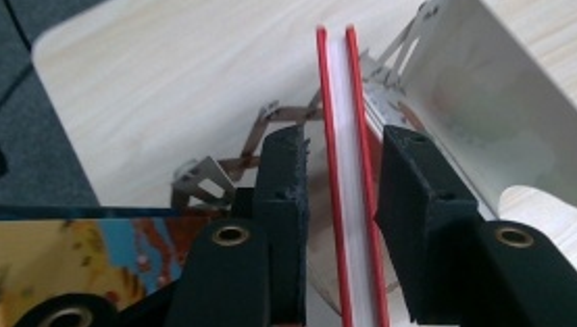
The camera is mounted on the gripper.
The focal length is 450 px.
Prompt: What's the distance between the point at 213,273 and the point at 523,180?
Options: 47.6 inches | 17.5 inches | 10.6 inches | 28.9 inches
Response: 10.6 inches

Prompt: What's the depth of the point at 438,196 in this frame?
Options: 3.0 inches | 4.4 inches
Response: 3.0 inches

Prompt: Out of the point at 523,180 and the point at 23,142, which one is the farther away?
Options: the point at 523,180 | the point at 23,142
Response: the point at 23,142

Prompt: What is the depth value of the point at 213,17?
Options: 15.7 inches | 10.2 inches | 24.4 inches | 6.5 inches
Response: 15.7 inches

